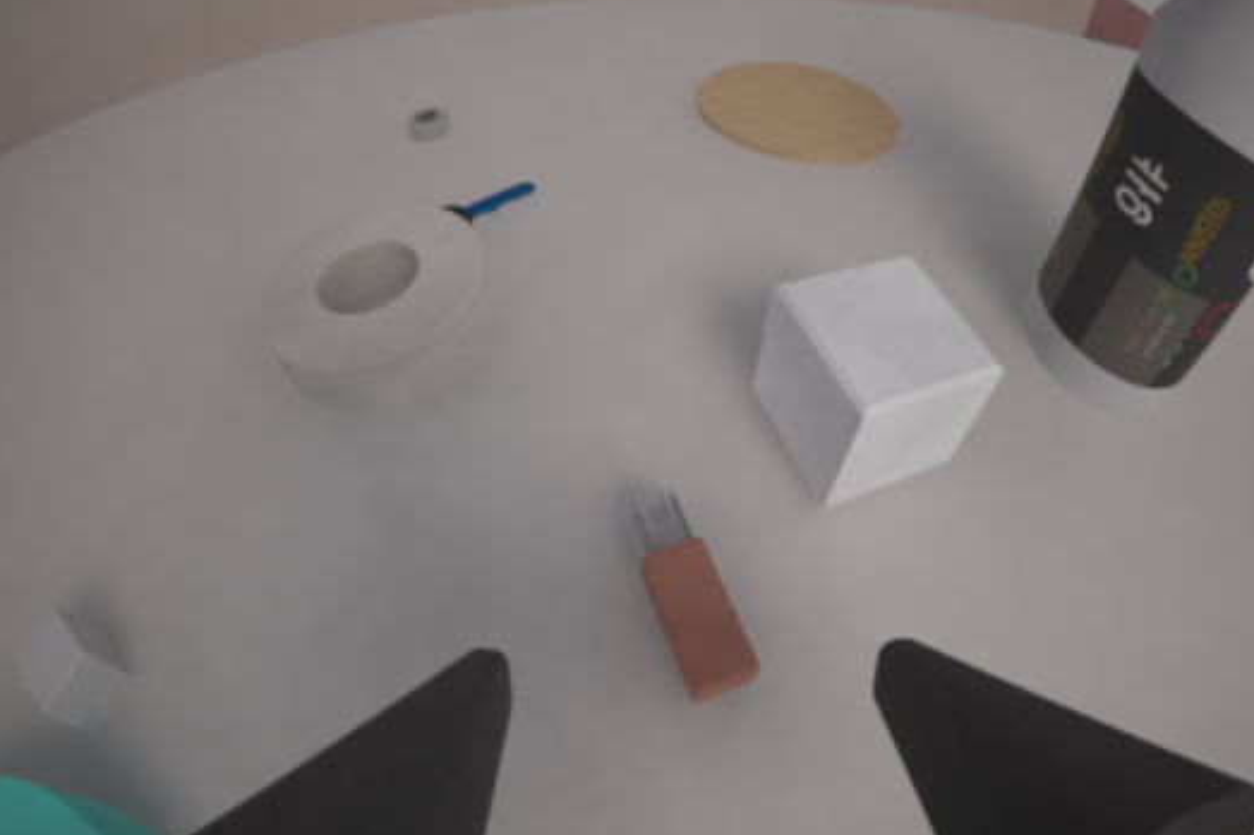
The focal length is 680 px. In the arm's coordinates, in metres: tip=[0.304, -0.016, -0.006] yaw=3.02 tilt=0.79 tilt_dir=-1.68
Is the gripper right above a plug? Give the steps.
Plug: pixel (689, 598)
Going straight down, the gripper lands at: (683, 726)
Offset right in the picture ≈ 0.002 m
Offset up in the picture ≈ 0.024 m
Picture right, in the arm's axes = (cos(yaw), sin(yaw)) = (cos(3.02), sin(3.02)) = (-0.993, 0.121)
Picture up, in the arm's axes = (-sin(yaw), cos(yaw)) = (-0.121, -0.993)
Move = offset right × picture right + offset up × picture up = 0.002 × (-0.993, 0.121) + 0.024 × (-0.121, -0.993) = (-0.005, -0.024) m
Goal = tip + move = (0.304, -0.016) + (-0.005, -0.024) = (0.299, -0.040) m
Length of the move = √((-0.005)² + (-0.024)²) = 0.025 m
Lined up (within 0.02 m)? 0.025 ≥ 0.02, so no
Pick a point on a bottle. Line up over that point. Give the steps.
Bottle: pixel (1202, 164)
Going straight down, the gripper lands at: (683, 726)
Offset right in the picture ≈ 0.125 m
Offset up in the picture ≈ 0.090 m
Picture right, in the arm's axes = (cos(yaw), sin(yaw)) = (cos(3.02), sin(3.02)) = (-0.993, 0.121)
Picture up, in the arm's axes = (-sin(yaw), cos(yaw)) = (-0.121, -0.993)
Move = offset right × picture right + offset up × picture up = 0.125 × (-0.993, 0.121) + 0.090 × (-0.121, -0.993) = (-0.135, -0.074) m
Goal = tip + move = (0.304, -0.016) + (-0.135, -0.074) = (0.169, -0.090) m
Length of the move = √((-0.135)² + (-0.074)²) = 0.154 m
Lined up before moving (within 0.02 m)? 0.154 ≥ 0.02, so no
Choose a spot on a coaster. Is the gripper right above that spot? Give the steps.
Coaster: pixel (797, 113)
Going straight down, the gripper lands at: (683, 726)
Offset right in the picture ≈ 0.062 m
Offset up in the picture ≈ 0.238 m
Picture right, in the arm's axes = (cos(yaw), sin(yaw)) = (cos(3.02), sin(3.02)) = (-0.993, 0.121)
Picture up, in the arm's axes = (-sin(yaw), cos(yaw)) = (-0.121, -0.993)
Move = offset right × picture right + offset up × picture up = 0.062 × (-0.993, 0.121) + 0.238 × (-0.121, -0.993) = (-0.090, -0.229) m
Goal = tip + move = (0.304, -0.016) + (-0.090, -0.229) = (0.214, -0.245) m
Length of the move = √((-0.090)² + (-0.229)²) = 0.246 m
Lined up (within 0.02 m)? 0.246 ≥ 0.02, so no
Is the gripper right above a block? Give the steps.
Block: pixel (869, 375)
Going straight down, the gripper lands at: (683, 726)
Offset right in the picture ≈ 0.039 m
Offset up in the picture ≈ 0.060 m
Picture right, in the arm's axes = (cos(yaw), sin(yaw)) = (cos(3.02), sin(3.02)) = (-0.993, 0.121)
Picture up, in the arm's axes = (-sin(yaw), cos(yaw)) = (-0.121, -0.993)
Move = offset right × picture right + offset up × picture up = 0.039 × (-0.993, 0.121) + 0.060 × (-0.121, -0.993) = (-0.046, -0.055) m
Goal = tip + move = (0.304, -0.016) + (-0.046, -0.055) = (0.258, -0.071) m
Length of the move = √((-0.046)² + (-0.055)²) = 0.072 m
Lined up (within 0.02 m)? 0.072 ≥ 0.02, so no
